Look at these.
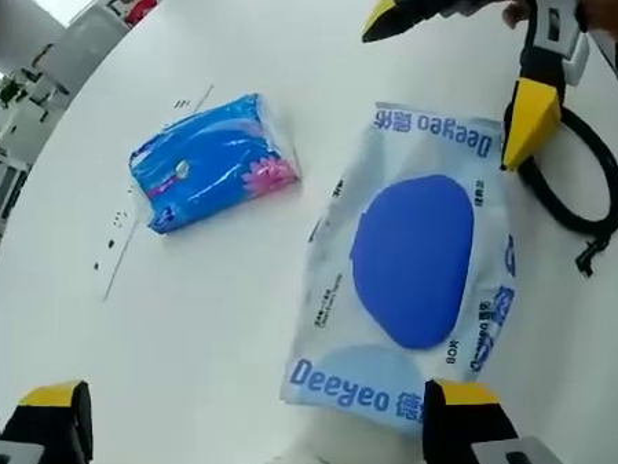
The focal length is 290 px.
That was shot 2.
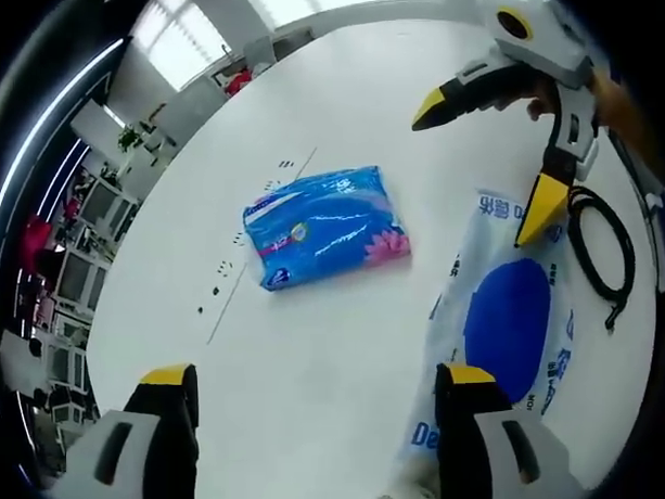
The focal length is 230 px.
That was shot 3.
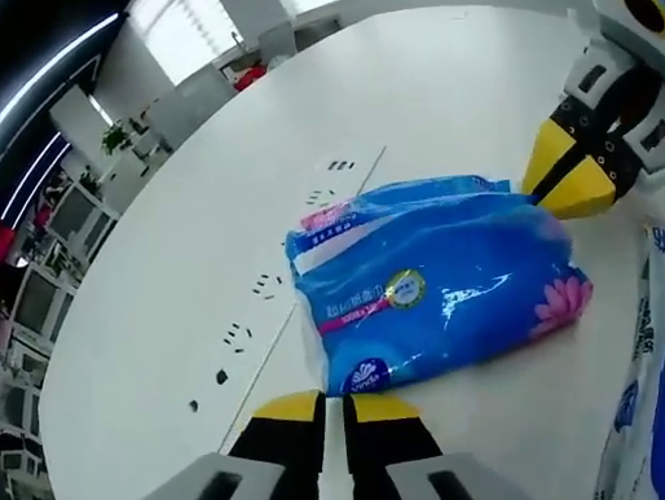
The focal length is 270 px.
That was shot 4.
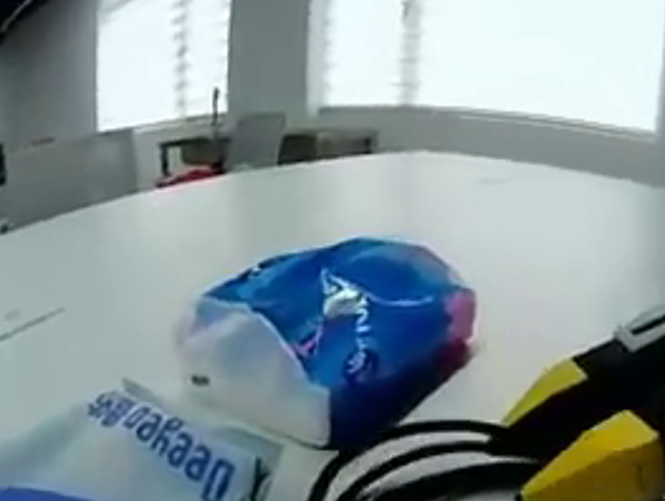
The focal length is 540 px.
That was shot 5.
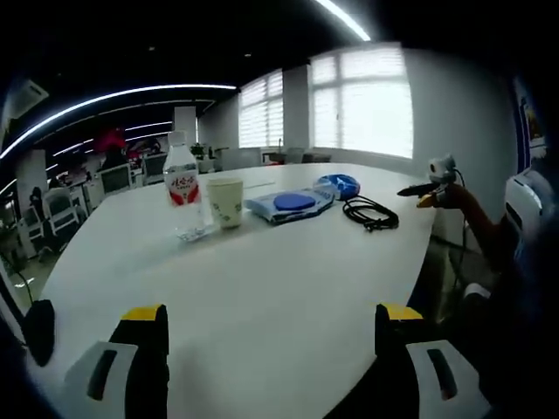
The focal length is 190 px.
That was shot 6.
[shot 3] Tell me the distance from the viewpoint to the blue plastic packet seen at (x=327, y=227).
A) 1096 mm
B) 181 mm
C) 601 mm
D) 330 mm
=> B
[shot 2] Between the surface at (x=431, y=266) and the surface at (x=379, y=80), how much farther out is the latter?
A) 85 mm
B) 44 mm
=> A
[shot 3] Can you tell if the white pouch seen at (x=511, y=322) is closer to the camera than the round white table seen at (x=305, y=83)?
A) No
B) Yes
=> B
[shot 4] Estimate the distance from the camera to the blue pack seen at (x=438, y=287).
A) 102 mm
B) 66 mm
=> A
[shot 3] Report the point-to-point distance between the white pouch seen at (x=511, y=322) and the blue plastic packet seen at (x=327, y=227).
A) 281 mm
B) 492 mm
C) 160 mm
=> C
